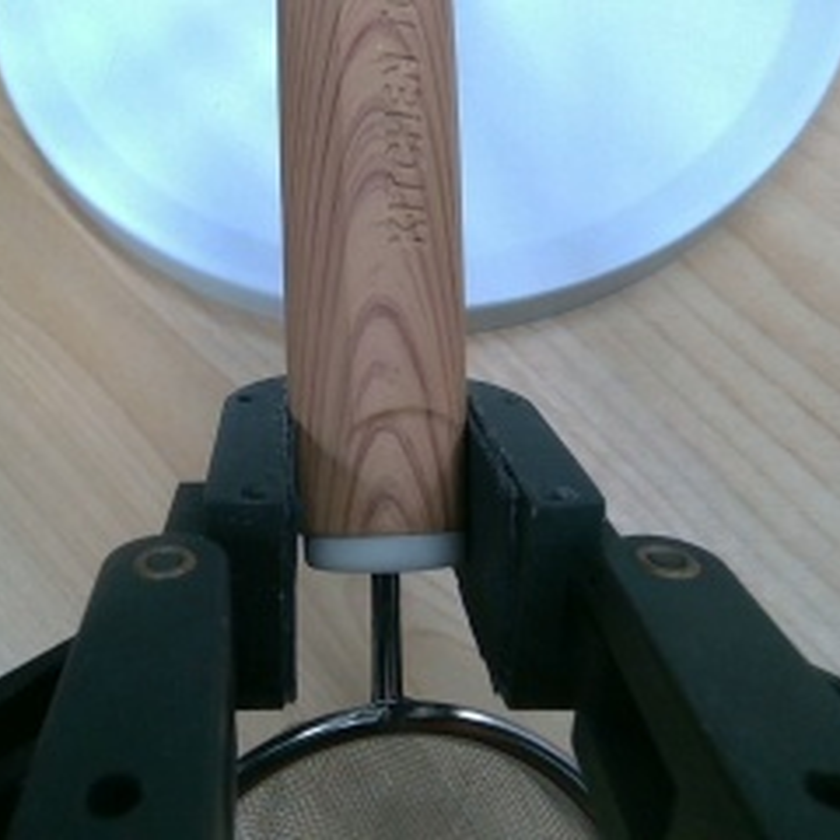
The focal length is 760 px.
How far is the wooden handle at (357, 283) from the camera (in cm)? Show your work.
True size ≈ 2.1 cm
Endpoints: (289, 286), (460, 281)
Apparent size = √((460 − 289)² + (286 − 281)²) = 171 px
Depth = focal length × true size ÷ apparent size = 760 × 2.1 ÷ 171 = 9.3 cm
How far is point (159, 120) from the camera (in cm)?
17.3
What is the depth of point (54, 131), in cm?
17.2
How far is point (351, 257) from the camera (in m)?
0.09
